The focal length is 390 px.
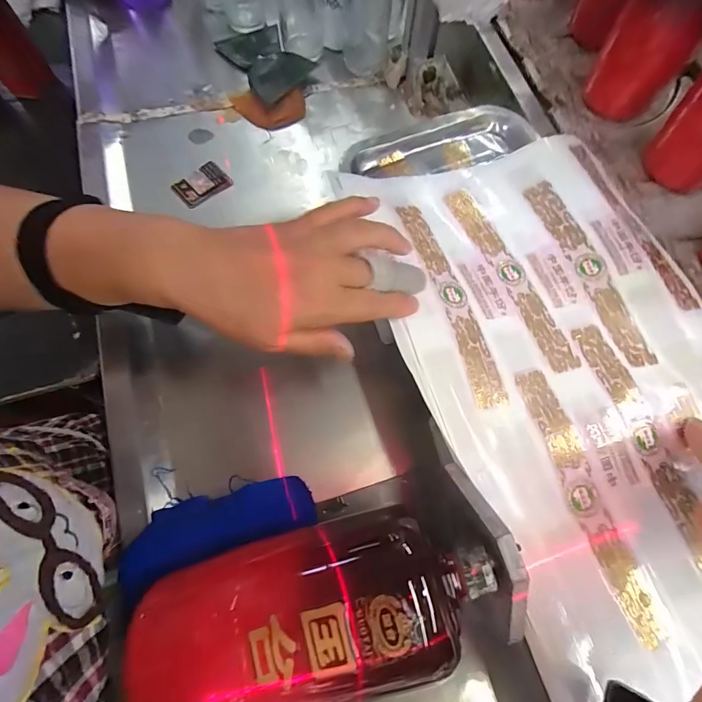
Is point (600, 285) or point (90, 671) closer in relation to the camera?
point (90, 671)

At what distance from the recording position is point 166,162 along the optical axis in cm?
45.4

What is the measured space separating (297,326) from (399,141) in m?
0.235

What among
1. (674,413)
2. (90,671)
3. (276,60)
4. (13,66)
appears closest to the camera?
(90,671)

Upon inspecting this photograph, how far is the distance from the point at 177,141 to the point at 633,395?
1.663 ft

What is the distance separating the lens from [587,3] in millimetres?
451

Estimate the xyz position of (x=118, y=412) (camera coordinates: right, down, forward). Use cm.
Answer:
(-25.6, 6.8, 43.4)

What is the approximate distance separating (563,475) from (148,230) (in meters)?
0.318

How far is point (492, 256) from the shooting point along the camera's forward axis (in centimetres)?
34.6

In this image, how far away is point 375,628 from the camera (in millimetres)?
173

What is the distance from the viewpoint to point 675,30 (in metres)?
0.365

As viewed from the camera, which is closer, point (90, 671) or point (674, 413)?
point (90, 671)

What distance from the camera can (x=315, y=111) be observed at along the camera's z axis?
45.7 cm

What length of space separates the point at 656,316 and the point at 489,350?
15.3 centimetres

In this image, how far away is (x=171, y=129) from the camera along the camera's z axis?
429 millimetres

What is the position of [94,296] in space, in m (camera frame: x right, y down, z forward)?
(-0.163, -0.035, 0.250)

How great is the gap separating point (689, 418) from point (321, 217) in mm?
310

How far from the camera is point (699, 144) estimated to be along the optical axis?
371 mm

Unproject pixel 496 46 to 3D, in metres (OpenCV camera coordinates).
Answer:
(0.183, -0.382, 0.494)

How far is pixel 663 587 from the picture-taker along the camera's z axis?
0.874ft

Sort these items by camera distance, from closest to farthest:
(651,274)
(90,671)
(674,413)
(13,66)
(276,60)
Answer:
1. (90,671)
2. (674,413)
3. (651,274)
4. (276,60)
5. (13,66)

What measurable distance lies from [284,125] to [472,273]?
29.0cm

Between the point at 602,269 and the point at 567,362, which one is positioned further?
the point at 602,269
